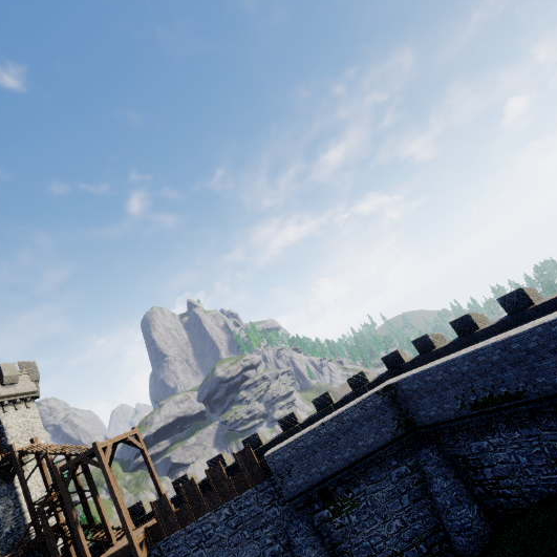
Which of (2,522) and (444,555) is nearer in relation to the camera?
(444,555)

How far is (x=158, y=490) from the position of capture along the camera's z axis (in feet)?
76.3

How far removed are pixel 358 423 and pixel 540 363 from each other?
31.1ft

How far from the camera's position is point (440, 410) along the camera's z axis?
16.5 m

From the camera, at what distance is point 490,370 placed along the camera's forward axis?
1423cm

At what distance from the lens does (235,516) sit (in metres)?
19.5

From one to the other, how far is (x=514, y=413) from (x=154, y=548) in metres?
21.2

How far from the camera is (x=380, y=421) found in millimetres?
18377

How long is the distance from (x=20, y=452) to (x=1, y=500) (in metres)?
3.64

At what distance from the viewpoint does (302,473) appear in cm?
1872

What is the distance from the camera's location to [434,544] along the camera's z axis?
17.2 metres

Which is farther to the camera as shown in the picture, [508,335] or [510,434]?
[510,434]

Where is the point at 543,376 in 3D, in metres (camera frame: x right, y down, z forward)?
(10.37, 3.80, 12.77)

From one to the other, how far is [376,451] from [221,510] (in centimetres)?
973

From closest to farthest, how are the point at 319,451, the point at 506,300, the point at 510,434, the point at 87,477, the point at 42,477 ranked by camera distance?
the point at 510,434 < the point at 506,300 < the point at 319,451 < the point at 87,477 < the point at 42,477

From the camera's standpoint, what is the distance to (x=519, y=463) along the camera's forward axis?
1468 cm

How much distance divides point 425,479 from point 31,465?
2933 cm

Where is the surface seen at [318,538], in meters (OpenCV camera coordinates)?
(2.23, 14.23, 18.15)

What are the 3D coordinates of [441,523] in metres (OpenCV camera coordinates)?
(8.61, 12.93, 17.31)

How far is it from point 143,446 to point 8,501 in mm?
10320

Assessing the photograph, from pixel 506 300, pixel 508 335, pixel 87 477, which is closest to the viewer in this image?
pixel 508 335

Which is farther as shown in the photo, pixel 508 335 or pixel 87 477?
pixel 87 477

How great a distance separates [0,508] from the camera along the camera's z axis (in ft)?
77.4
